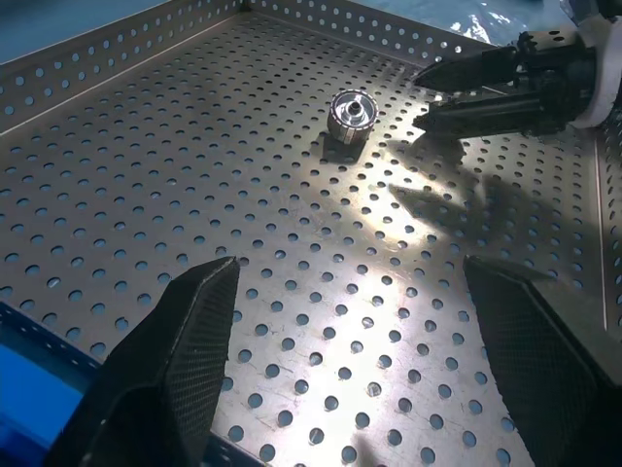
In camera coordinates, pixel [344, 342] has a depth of 0.187 m.
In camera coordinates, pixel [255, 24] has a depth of 0.418 m.
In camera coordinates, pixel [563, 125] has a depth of 0.242 m.
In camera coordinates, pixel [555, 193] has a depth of 0.285 m.
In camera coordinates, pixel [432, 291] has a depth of 0.213 m.
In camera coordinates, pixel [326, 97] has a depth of 0.334 m.
